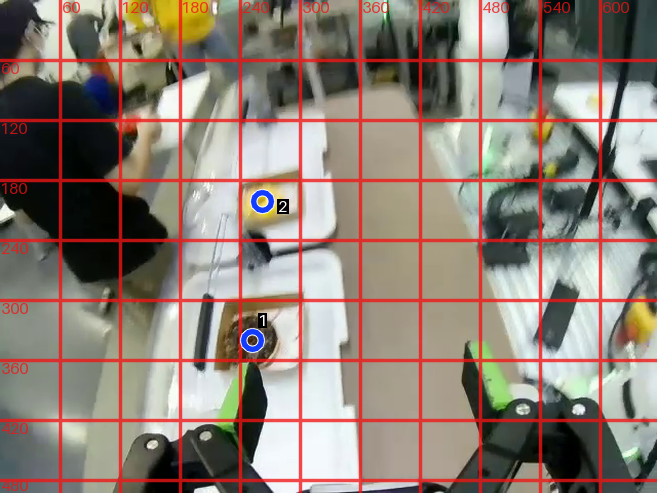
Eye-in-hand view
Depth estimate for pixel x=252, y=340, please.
Approx. 22.1 in
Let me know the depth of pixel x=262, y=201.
Approx. 30.5 in
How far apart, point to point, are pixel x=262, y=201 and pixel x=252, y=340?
Approx. 12.7 in
